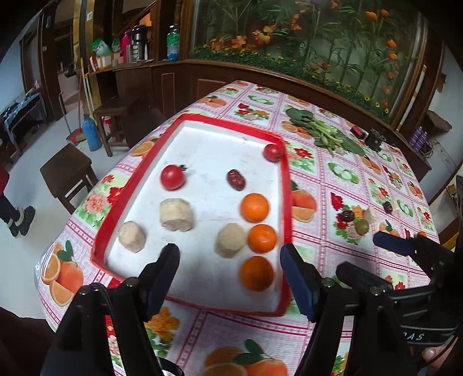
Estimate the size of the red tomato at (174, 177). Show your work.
True span ≈ 3.2 cm
Endpoints: (160, 177), (185, 177)
Span in pixels = 185 - 160 = 25 px
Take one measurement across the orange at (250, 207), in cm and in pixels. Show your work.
True span ≈ 3.5 cm
Endpoints: (240, 207), (269, 207)
Span in pixels = 269 - 240 = 29 px
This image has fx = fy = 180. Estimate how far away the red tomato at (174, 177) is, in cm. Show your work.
Depth = focal length * true span / span in pixels = 180 * 3.2 / 25 = 23.0 cm
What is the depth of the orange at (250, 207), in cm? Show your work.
Depth = focal length * true span / span in pixels = 180 * 3.5 / 29 = 21.7 cm
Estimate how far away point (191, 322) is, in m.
0.140
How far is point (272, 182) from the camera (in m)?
0.270
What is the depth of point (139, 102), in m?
1.117
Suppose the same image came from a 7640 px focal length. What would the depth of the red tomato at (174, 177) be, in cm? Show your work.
Depth = focal length * true span / span in pixels = 7640 * 3.2 / 25 = 977.9 cm
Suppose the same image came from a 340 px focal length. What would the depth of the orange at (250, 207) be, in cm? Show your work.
Depth = focal length * true span / span in pixels = 340 * 3.5 / 29 = 41.0 cm
